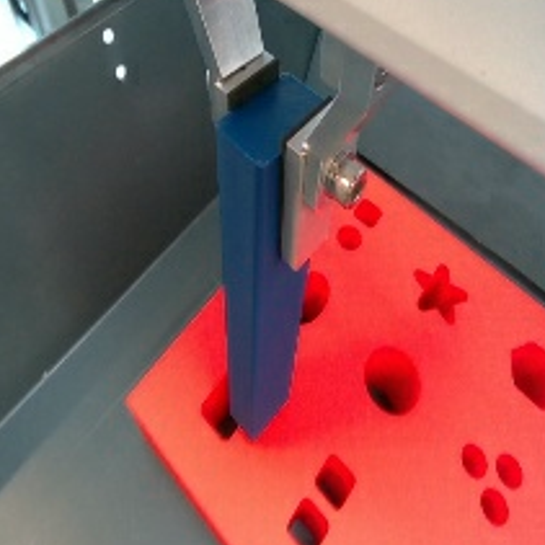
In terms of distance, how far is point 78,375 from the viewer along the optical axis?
0.30m

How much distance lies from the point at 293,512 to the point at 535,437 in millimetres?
151

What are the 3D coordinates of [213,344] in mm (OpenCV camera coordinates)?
(-39, 35, 260)

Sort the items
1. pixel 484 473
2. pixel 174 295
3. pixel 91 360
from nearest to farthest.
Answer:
pixel 484 473 < pixel 91 360 < pixel 174 295

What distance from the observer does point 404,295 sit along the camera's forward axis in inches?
11.20

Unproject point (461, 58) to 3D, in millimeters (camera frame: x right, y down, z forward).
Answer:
(31, -26, 68)

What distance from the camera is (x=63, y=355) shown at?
30.1 centimetres

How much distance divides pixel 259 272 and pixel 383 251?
0.18 meters

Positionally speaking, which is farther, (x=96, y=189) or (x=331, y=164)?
(x=96, y=189)

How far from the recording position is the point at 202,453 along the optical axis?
23.0 centimetres

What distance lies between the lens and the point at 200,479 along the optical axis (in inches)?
8.78

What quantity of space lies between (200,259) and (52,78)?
0.494ft

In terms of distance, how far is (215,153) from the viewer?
1.201 feet

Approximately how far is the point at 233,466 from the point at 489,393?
0.535ft

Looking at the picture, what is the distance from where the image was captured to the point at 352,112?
10.4 centimetres

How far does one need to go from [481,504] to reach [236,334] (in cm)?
17.2

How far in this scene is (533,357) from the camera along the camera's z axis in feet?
0.91

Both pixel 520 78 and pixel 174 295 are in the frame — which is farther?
pixel 174 295

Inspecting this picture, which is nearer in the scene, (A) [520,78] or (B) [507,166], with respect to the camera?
(A) [520,78]

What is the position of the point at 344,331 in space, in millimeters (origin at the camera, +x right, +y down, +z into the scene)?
(48, 30, 270)

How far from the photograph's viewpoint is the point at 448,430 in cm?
24.4

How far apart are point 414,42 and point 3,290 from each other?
27.6 cm

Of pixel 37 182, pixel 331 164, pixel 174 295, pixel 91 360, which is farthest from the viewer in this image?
pixel 174 295
